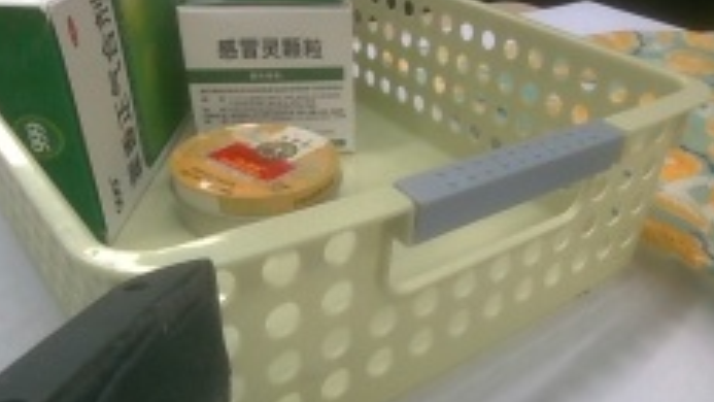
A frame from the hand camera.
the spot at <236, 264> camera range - 138 mm
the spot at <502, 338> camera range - 233 mm
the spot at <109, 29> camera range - 285 mm
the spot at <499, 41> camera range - 303 mm
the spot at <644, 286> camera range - 260 mm
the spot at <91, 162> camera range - 267 mm
